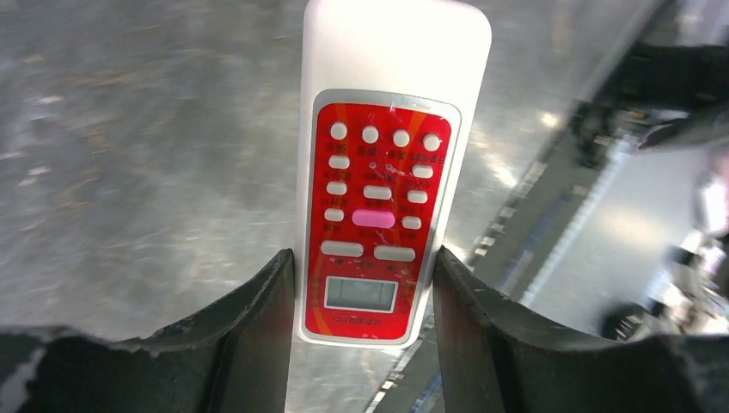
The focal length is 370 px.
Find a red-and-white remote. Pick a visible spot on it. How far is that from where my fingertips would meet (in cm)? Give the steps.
Where the fingertips would meet: at (365, 254), depth: about 14.9 cm
Red-and-white remote: at (395, 52), depth: about 10.3 cm
Ahead = object depth - fingertip depth = 10.3 - 14.9 = -4.6 cm
Right of the fingertips: about 0.9 cm
Down from the fingertips: about -6.2 cm
Distance = sqrt(ahead^2 + right^2 + down^2) = sqrt((-4.6)^2 + 0.9^2 + (-6.2)^2) = 7.8 cm
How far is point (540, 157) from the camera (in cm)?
35.7
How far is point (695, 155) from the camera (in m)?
0.582
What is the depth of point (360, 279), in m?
0.139
